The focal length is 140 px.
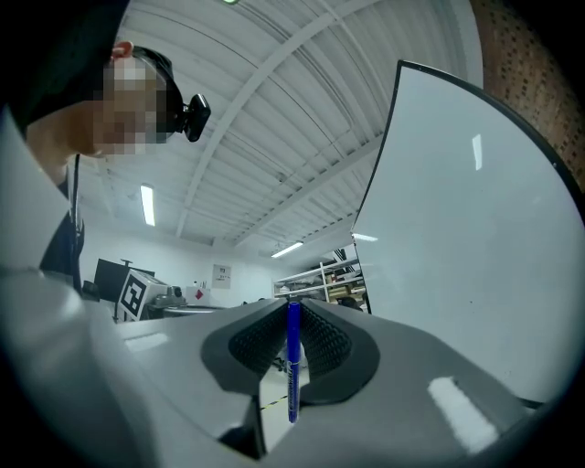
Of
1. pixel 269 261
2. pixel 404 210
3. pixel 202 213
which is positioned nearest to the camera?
pixel 404 210

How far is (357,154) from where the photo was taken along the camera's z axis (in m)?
1.596

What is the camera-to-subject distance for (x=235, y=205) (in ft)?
7.842

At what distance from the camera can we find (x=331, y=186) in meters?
2.226

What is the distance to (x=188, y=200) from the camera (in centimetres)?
183.5

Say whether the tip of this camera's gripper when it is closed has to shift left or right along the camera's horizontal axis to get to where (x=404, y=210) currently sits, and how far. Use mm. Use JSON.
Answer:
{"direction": "right", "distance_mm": 416}

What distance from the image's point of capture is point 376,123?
127.9 centimetres

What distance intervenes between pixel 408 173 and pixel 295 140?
148.4cm

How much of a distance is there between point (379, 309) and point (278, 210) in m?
2.153

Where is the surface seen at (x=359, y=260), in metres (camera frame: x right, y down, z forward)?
(0.534, 0.239, 1.066)

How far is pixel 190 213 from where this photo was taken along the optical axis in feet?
7.752

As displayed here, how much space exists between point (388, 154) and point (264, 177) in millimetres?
1787

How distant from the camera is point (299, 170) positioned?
189.6 centimetres

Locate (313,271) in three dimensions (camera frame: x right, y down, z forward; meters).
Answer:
(0.461, 0.947, 3.261)

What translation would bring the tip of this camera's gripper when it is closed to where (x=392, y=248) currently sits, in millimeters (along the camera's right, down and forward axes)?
(459, 22, 454)

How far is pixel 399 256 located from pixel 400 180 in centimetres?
31.5

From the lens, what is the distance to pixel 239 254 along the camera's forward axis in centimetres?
365.9

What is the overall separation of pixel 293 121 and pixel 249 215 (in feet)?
6.269

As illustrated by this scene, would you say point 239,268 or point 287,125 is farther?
point 239,268

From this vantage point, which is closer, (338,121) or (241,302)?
(338,121)

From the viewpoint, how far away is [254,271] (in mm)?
3810

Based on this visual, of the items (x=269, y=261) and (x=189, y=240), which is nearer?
(x=189, y=240)

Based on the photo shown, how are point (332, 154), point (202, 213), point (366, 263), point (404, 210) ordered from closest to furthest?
point (404, 210) → point (366, 263) → point (332, 154) → point (202, 213)

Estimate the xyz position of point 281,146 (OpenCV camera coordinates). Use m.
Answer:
(-0.161, -1.056, 1.544)

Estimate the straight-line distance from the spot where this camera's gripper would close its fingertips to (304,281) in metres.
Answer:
4.960

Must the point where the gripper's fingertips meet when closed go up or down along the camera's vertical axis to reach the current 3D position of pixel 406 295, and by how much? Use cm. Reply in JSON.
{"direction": "down", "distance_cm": 22.2}

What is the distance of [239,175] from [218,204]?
79.7cm
